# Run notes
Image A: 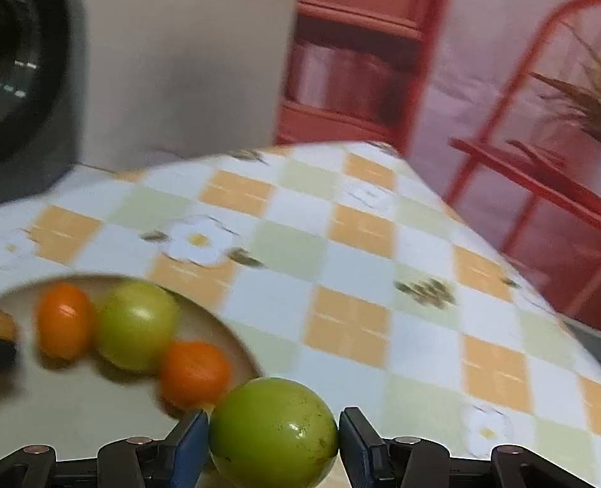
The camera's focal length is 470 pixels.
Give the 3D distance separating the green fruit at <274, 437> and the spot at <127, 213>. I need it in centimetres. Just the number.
28
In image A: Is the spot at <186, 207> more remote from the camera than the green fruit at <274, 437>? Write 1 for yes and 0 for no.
1
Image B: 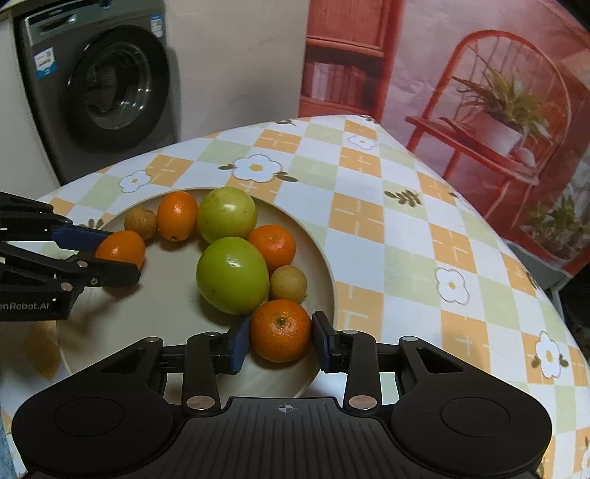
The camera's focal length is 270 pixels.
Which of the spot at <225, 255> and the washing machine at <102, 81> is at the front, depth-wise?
spot at <225, 255>
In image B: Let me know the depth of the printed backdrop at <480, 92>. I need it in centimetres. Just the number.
45
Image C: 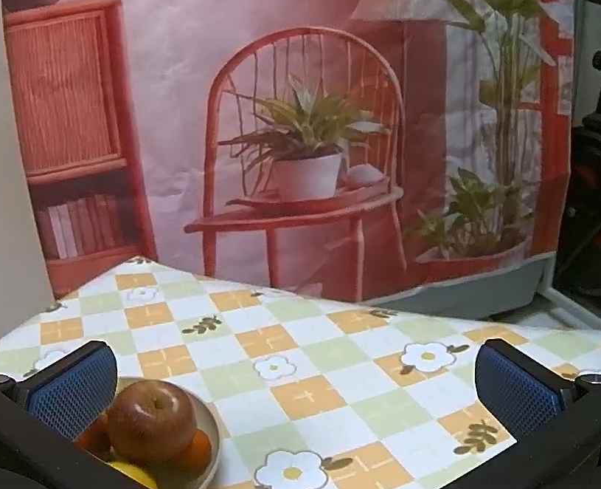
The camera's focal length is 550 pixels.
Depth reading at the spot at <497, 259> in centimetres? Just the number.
134
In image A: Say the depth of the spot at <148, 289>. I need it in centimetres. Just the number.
23
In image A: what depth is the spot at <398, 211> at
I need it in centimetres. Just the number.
43
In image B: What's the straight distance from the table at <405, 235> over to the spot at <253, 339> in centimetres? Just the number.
19
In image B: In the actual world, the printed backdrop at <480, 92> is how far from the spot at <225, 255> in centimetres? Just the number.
71
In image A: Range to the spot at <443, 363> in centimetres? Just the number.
29
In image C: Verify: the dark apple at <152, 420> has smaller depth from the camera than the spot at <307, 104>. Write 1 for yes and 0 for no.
1
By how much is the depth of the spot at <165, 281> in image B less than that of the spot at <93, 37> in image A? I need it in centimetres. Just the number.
90
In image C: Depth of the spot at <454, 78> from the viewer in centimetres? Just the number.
113
